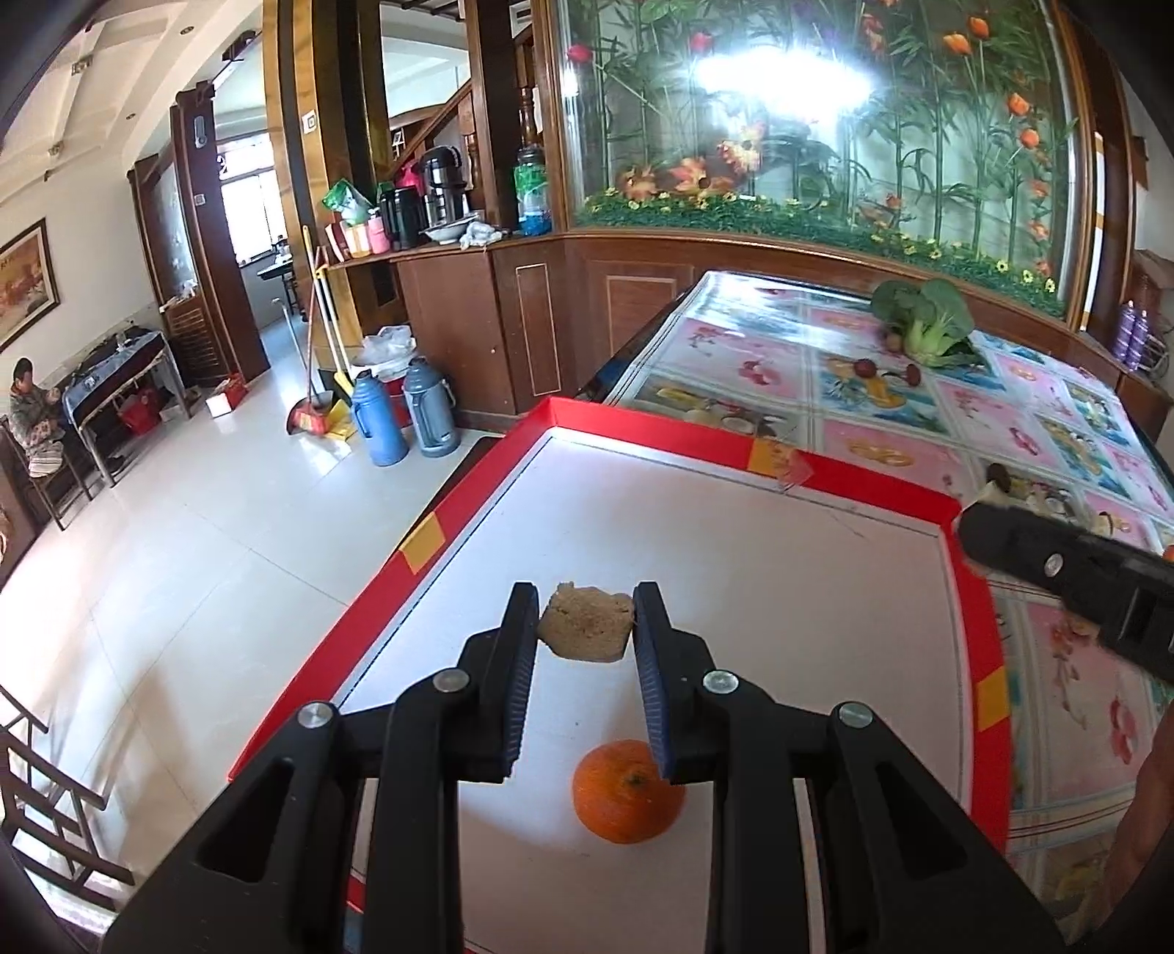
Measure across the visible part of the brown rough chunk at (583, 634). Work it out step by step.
Physical size ≈ 2.1 cm
Endpoints: (578, 661), (593, 586)
Size in pixels = √((593 − 578)² + (661 − 586)²) = 76 px
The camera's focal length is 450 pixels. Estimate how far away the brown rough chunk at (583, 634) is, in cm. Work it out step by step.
Depth = focal length × physical size ÷ size in pixels = 450 × 2.1 ÷ 76 = 12.4 cm
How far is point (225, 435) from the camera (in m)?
2.03
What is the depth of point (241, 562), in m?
1.24
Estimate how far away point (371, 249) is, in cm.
140.9
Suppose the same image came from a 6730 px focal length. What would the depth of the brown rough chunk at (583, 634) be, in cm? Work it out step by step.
Depth = focal length × physical size ÷ size in pixels = 6730 × 2.1 ÷ 76 = 186.0 cm
